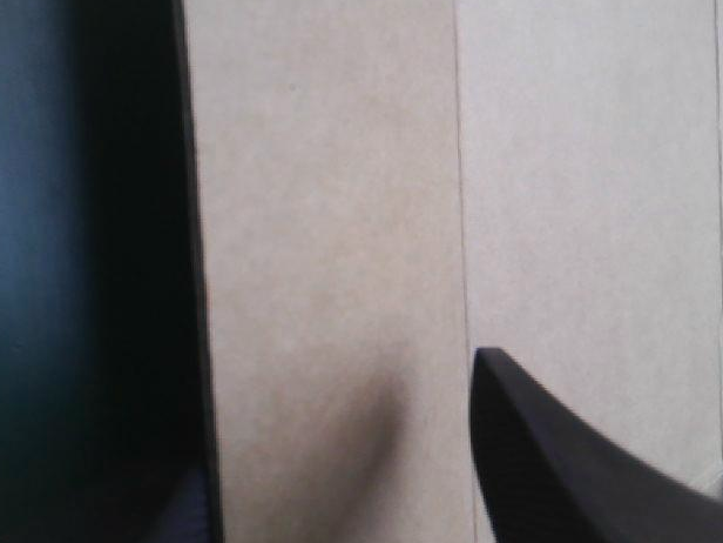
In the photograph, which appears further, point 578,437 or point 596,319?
point 596,319

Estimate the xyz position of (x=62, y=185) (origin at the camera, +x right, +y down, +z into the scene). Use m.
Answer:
(-0.051, -0.015, 0.099)

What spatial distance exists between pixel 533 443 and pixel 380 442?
0.041m

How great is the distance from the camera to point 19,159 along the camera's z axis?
0.094 metres

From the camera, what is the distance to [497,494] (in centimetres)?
10.4

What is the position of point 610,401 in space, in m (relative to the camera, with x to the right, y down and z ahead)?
(0.090, 0.047, 0.215)

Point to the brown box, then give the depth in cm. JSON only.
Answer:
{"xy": [331, 225], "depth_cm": 10.5}

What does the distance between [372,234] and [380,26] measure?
0.041 m

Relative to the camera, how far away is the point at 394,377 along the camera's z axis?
0.121 metres

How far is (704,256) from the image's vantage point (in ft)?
0.821

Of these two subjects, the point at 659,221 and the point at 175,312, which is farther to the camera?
the point at 659,221

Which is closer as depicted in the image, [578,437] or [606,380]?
[578,437]

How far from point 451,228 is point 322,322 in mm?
44

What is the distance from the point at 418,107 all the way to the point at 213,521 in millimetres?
86

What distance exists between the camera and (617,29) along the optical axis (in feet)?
0.631

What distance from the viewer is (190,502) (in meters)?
0.074

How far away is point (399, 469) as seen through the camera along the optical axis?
124 millimetres

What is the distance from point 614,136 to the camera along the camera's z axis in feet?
0.648
